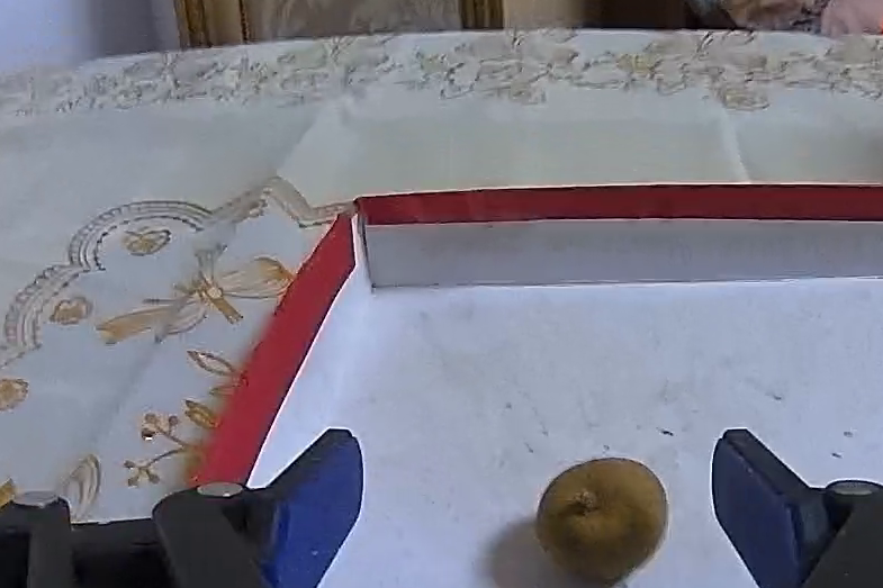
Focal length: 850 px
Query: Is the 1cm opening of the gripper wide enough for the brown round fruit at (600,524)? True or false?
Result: False.
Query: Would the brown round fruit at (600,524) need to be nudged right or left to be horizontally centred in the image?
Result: left
